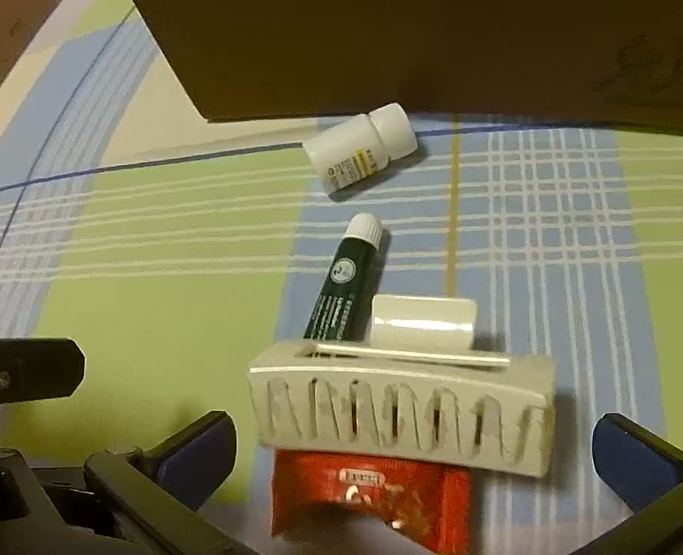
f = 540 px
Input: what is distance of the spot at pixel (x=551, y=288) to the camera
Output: About 199 mm
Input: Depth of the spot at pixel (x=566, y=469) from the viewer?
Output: About 163 mm
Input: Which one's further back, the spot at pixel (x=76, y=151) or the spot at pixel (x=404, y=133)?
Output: The spot at pixel (x=76, y=151)
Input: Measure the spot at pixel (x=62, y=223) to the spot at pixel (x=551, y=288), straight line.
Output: About 273 mm
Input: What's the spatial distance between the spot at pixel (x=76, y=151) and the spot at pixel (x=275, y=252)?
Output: About 191 mm
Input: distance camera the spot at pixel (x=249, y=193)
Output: About 268 mm
